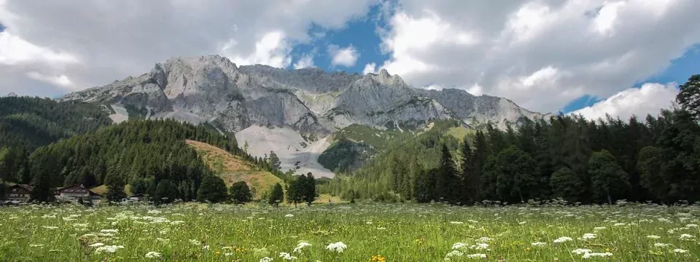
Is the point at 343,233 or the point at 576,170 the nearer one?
the point at 343,233

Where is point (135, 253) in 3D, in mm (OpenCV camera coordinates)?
(-5158, 2951, 8820)

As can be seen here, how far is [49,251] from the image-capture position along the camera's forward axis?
8367 millimetres

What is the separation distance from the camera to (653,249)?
29.3ft

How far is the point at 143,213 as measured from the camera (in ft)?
64.9

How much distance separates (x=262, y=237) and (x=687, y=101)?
5535 cm

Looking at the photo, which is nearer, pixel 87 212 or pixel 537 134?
pixel 87 212

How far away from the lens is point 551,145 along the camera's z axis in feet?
209

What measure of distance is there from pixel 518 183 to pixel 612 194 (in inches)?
524

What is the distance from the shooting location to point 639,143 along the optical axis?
61.2 meters

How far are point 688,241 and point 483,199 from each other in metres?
62.7

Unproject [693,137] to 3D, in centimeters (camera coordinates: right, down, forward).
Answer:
(3942, 80, 4219)

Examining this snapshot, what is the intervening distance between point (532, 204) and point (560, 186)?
655 inches

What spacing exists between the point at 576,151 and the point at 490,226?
5551cm

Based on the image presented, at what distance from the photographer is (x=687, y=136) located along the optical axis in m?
42.7

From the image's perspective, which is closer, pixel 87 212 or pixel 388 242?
pixel 388 242

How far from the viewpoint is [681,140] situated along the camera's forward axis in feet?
145

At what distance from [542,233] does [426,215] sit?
443 inches

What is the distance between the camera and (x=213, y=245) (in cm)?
1080

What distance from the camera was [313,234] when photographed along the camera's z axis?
14195 mm

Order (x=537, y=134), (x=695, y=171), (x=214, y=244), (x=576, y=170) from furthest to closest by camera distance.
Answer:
(x=537, y=134) > (x=576, y=170) > (x=695, y=171) > (x=214, y=244)

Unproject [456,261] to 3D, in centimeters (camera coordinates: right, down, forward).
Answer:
(233, 287, 806)

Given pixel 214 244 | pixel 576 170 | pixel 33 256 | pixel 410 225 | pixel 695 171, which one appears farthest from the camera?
pixel 576 170
